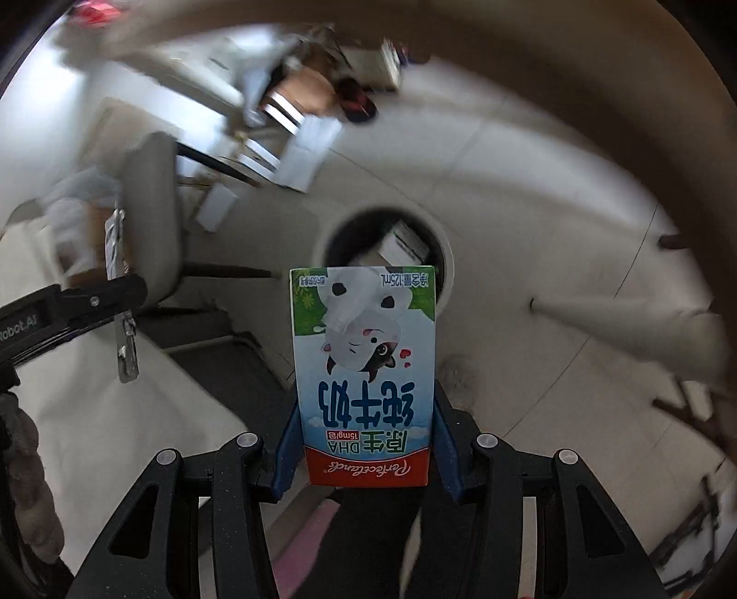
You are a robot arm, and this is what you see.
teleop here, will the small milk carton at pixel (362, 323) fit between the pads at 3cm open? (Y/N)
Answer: N
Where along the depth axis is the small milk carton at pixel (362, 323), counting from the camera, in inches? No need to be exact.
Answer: It's roughly 4in from the lens.
